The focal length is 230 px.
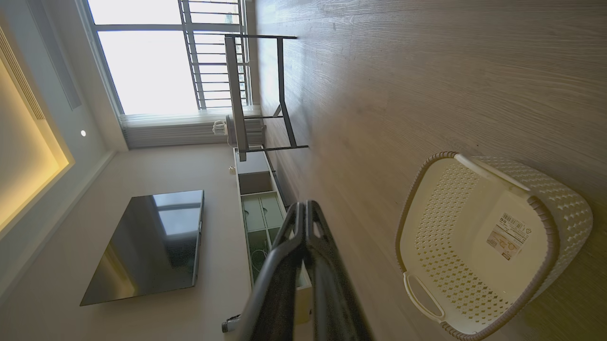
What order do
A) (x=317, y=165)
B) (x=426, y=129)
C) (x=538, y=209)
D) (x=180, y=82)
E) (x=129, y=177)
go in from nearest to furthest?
(x=538, y=209) → (x=426, y=129) → (x=317, y=165) → (x=129, y=177) → (x=180, y=82)

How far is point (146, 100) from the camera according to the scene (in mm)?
3409

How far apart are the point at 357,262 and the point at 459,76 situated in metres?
0.838

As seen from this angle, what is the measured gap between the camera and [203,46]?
127.99 inches

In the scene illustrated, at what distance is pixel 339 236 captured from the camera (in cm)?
123.2

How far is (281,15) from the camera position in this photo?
1.871 meters

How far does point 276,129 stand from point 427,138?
83.14 inches

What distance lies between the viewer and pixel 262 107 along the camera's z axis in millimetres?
3448

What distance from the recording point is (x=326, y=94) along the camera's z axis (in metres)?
1.194

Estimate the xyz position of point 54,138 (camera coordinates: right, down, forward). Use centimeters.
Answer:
(-257.6, -32.3, 232.4)

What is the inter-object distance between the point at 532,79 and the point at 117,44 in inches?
162.26

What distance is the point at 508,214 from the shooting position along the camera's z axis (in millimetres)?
406

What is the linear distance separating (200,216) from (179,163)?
50.95 inches

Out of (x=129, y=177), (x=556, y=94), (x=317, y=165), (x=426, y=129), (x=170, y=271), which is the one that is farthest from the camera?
(x=129, y=177)

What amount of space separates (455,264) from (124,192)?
312.6 centimetres

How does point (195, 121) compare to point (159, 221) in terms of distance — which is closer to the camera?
point (159, 221)

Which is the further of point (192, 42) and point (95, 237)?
point (192, 42)

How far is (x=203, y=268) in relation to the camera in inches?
72.49

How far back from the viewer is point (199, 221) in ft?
6.949

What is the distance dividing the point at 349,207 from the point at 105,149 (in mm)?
3762

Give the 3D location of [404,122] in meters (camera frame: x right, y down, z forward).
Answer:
(0.290, -0.133, 0.666)

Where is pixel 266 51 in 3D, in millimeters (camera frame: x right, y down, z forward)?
(-409, -1333, 2623)

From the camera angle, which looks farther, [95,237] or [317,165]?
[95,237]
